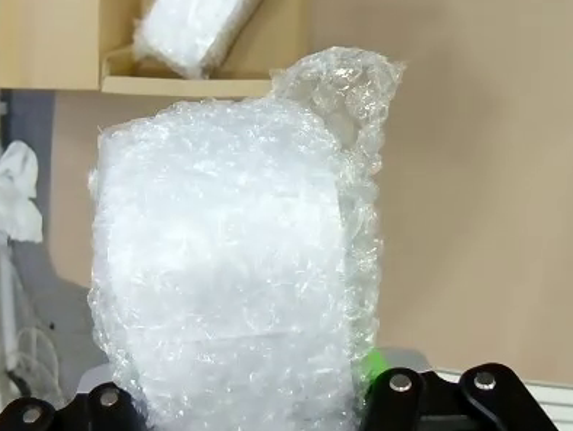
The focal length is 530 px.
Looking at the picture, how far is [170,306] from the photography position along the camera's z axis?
9.8 centimetres

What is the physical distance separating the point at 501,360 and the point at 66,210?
533 mm

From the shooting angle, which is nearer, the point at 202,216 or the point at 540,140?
the point at 202,216

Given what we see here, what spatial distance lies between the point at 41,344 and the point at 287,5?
5.540 feet

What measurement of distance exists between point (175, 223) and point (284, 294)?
25mm

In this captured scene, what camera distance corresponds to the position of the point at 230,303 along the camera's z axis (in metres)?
0.099

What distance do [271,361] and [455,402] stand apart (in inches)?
1.60

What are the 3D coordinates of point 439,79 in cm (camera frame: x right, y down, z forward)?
(15.0, -12.9, 48.5)

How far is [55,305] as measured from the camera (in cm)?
170.4

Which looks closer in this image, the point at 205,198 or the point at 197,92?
the point at 205,198

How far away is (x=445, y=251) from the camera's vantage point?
1.725 feet

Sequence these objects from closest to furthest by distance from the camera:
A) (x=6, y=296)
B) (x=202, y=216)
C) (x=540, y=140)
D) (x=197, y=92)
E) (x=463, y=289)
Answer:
(x=202, y=216)
(x=197, y=92)
(x=540, y=140)
(x=463, y=289)
(x=6, y=296)

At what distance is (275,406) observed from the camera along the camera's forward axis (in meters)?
0.105

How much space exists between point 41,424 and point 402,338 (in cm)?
50.5

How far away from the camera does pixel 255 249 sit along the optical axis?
0.098m

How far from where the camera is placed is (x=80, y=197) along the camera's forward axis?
0.588 metres

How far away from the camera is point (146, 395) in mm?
102

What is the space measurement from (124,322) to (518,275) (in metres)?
0.503

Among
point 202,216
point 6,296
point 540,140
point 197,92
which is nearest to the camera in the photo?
point 202,216

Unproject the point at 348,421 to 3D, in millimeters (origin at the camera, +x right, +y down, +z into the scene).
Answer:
(14, 45, 110)

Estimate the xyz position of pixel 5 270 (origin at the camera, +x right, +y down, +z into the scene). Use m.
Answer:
(-1.003, 0.211, 1.704)

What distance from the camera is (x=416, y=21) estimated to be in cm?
47.5

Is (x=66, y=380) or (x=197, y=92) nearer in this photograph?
(x=197, y=92)
